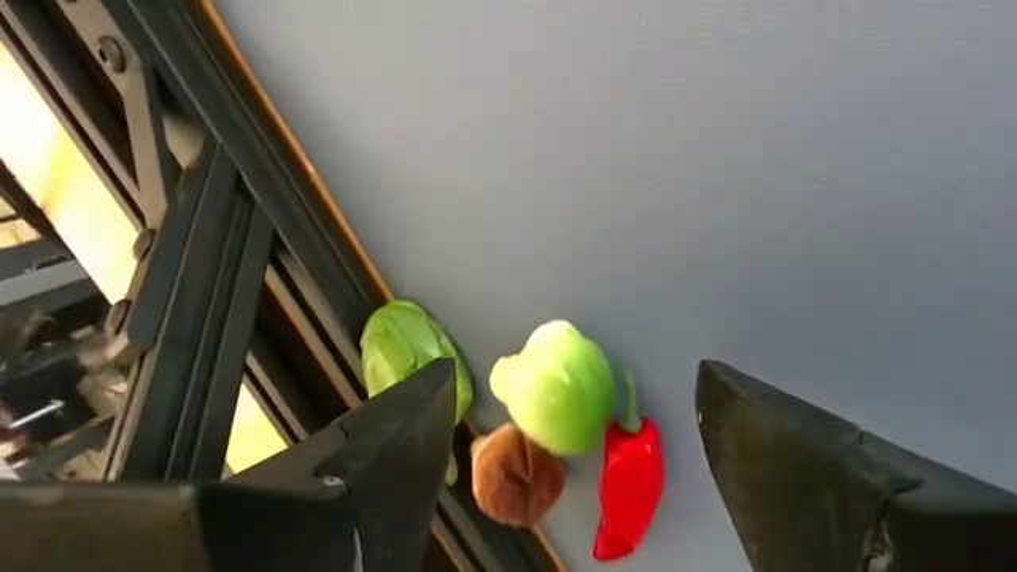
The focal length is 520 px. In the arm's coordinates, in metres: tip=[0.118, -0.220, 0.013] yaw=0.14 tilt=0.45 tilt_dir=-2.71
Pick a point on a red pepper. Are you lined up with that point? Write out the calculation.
Red pepper: at (630, 491)
Going straight down, the gripper lands at: (611, 301)
Gap right in the image ≈ 0.014 m
Gap up in the image ≈ -0.054 m
Image right, in the arm's axes = (cos(yaw), sin(yaw)) = (cos(0.14), sin(0.14)) = (0.990, 0.140)
Image up, in the arm's axes = (-sin(yaw), cos(yaw)) = (-0.140, 0.990)
Move = gap right × image right + gap up × image up = 0.014 × (0.990, 0.140) + (-0.054) × (-0.140, 0.990) = (0.021, -0.051) m
Target = tip + move = (0.118, -0.220) + (0.021, -0.051) = (0.139, -0.271) m
Length of the move = √(0.021² + (-0.051)²) = 0.055 m
Lined up (within 0.02 m)? 0.055 ≥ 0.02, so no
